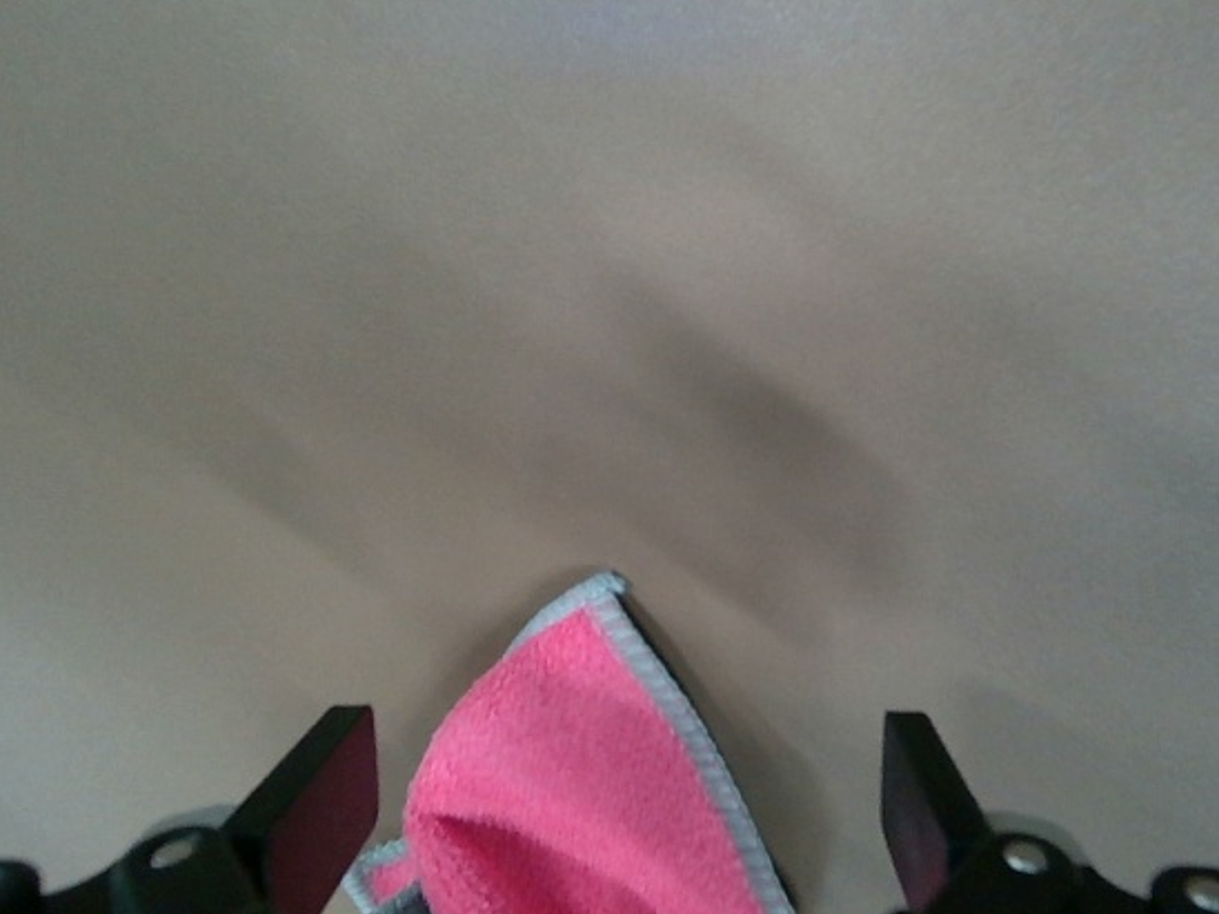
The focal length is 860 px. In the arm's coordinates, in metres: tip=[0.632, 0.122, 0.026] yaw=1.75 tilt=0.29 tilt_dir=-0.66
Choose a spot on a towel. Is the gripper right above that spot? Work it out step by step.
Towel: at (579, 815)
Where the gripper would land: (658, 681)
Gap right in the picture ≈ -0.021 m
Gap up in the picture ≈ -0.043 m
Picture right, in the arm's axes = (cos(yaw), sin(yaw)) = (cos(1.75), sin(1.75)) = (-0.178, 0.984)
Picture up, in the arm's axes = (-sin(yaw), cos(yaw)) = (-0.984, -0.178)
Move = gap right × picture right + gap up × picture up = -0.021 × (-0.178, 0.984) + (-0.043) × (-0.984, -0.178) = (0.046, -0.013) m
Target = tip + move = (0.632, 0.122) + (0.046, -0.013) = (0.678, 0.109) m
Distance to move = √(0.046² + (-0.013)²) = 0.048 m
Lined up (within 0.02 m)? 0.048 ≥ 0.02, so no
